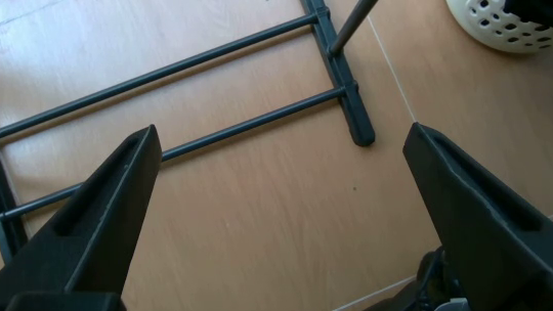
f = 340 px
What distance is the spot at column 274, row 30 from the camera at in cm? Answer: The estimated depth of the spot at column 274, row 30 from the camera is 67.0 centimetres.
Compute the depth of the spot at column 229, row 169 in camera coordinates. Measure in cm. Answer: From the lens, the spot at column 229, row 169 is about 68.2 centimetres away.
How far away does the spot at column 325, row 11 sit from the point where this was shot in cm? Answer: The camera sees the spot at column 325, row 11 at a depth of 66.7 centimetres.
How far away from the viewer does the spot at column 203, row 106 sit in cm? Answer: The spot at column 203, row 106 has a depth from the camera of 68.1 centimetres.
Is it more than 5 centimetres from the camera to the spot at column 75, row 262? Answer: yep
